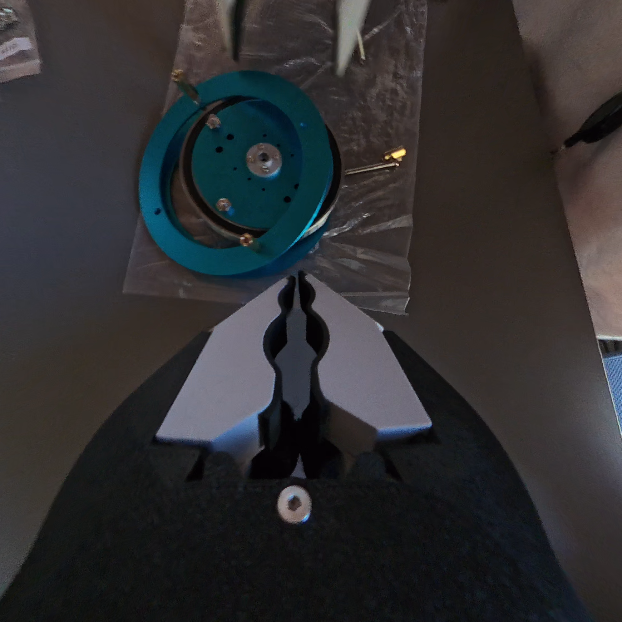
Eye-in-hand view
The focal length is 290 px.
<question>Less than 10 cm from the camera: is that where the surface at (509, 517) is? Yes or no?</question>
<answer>Yes</answer>
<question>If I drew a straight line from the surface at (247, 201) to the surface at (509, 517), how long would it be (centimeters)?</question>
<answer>16.1 cm</answer>
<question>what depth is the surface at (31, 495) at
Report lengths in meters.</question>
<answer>0.152 m</answer>
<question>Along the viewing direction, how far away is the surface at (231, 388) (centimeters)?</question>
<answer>7.5 cm</answer>
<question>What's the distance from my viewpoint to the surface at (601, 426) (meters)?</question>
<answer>0.194 m</answer>
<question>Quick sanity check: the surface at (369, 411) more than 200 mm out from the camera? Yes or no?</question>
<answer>No</answer>
